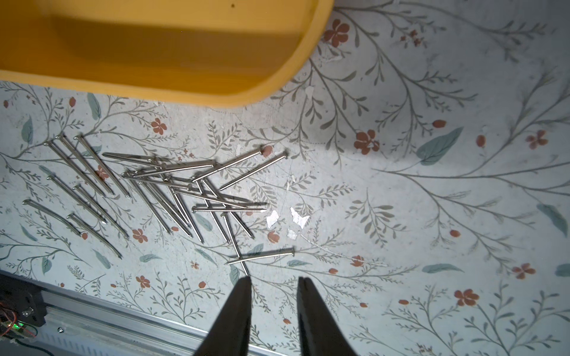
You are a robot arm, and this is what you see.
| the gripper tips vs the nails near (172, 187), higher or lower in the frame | Lower. |
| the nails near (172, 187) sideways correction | Left 10 centimetres. |
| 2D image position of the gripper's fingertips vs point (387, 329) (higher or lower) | Higher. |
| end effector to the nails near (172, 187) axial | 11 centimetres. |
